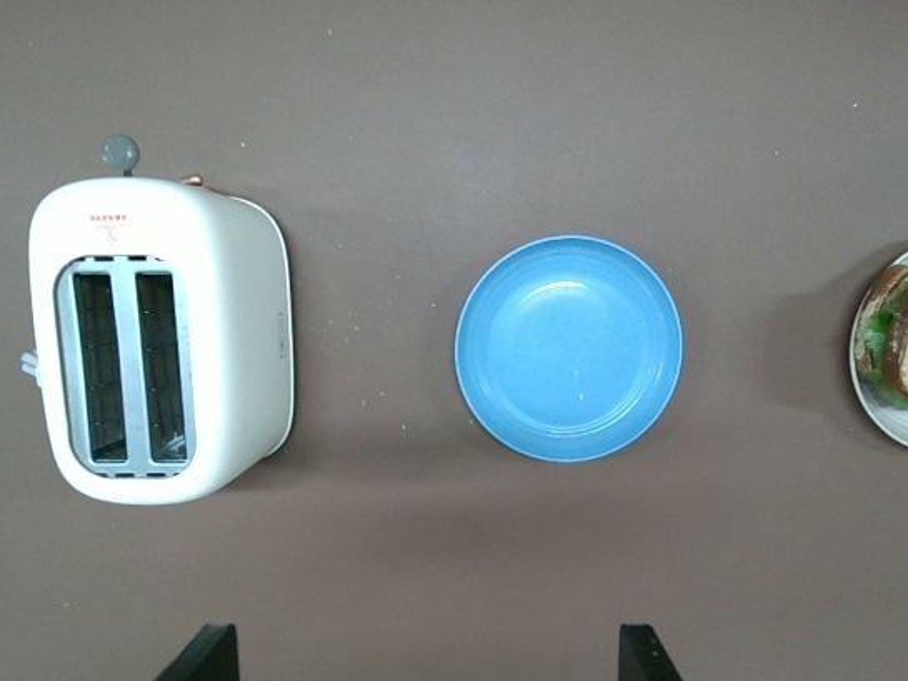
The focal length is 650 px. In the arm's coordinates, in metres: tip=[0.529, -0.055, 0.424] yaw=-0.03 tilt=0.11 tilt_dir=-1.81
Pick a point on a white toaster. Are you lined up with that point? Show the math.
White toaster: pixel (160, 362)
Going straight down, the gripper lands at: (470, 371)
Offset right in the picture ≈ -0.215 m
Offset up in the picture ≈ 0.031 m
Picture right, in the arm's axes = (cos(yaw), sin(yaw)) = (cos(-0.03), sin(-0.03)) = (1.000, -0.030)
Picture up, in the arm's axes = (-sin(yaw), cos(yaw)) = (0.030, 1.000)
Move = offset right × picture right + offset up × picture up = -0.215 × (1.000, -0.030) + 0.031 × (0.030, 1.000) = (-0.214, 0.037) m
New position = tip + move = (0.529, -0.055) + (-0.214, 0.037) = (0.315, -0.018) m
Length of the move = √((-0.214)² + 0.037²) = 0.217 m
Lined up (within 0.02 m)? 0.217 ≥ 0.02, so no
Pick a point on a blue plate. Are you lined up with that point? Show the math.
Blue plate: pixel (568, 337)
Going straight down, the gripper lands at: (470, 371)
Offset right in the picture ≈ 0.088 m
Offset up in the picture ≈ 0.029 m
Picture right, in the arm's axes = (cos(yaw), sin(yaw)) = (cos(-0.03), sin(-0.03)) = (1.000, -0.030)
Picture up, in the arm's axes = (-sin(yaw), cos(yaw)) = (0.030, 1.000)
Move = offset right × picture right + offset up × picture up = 0.088 × (1.000, -0.030) + 0.029 × (0.030, 1.000) = (0.089, 0.026) m
New position = tip + move = (0.529, -0.055) + (0.089, 0.026) = (0.618, -0.029) m
Length of the move = √(0.089² + 0.026²) = 0.093 m
Lined up (within 0.02 m)? 0.093 ≥ 0.02, so no
